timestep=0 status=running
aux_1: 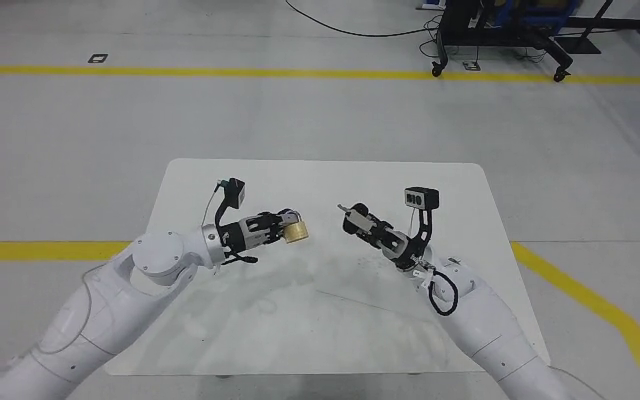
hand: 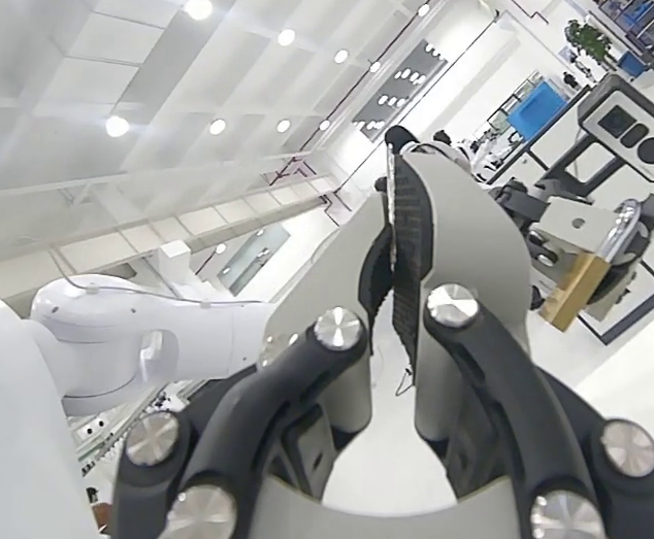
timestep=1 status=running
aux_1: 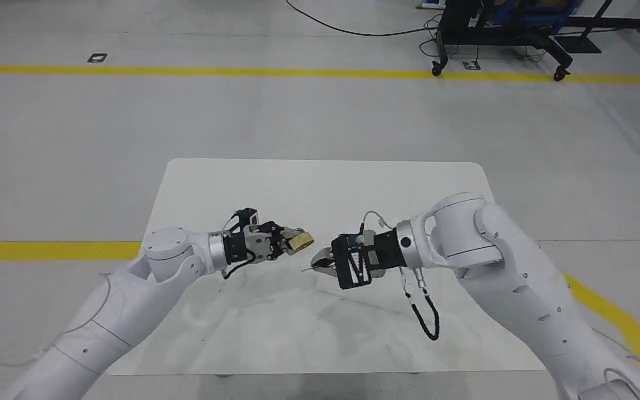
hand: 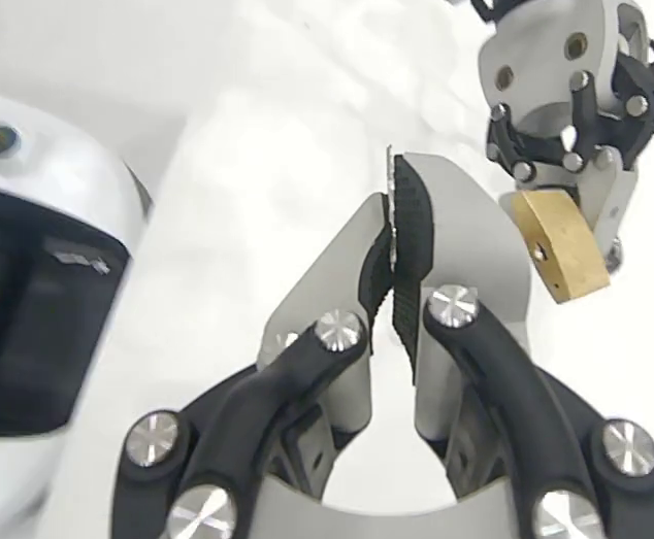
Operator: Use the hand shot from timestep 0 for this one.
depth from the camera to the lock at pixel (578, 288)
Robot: approximately 0.9 feet
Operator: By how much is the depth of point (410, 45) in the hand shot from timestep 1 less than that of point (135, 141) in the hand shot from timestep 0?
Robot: 15.5 feet
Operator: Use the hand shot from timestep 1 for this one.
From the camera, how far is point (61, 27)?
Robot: approximately 4.2 feet
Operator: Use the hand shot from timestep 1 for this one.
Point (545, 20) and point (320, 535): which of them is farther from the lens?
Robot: point (545, 20)
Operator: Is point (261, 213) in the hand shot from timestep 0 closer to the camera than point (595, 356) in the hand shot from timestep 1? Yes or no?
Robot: no
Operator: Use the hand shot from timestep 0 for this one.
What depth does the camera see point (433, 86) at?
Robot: approximately 20.5 feet
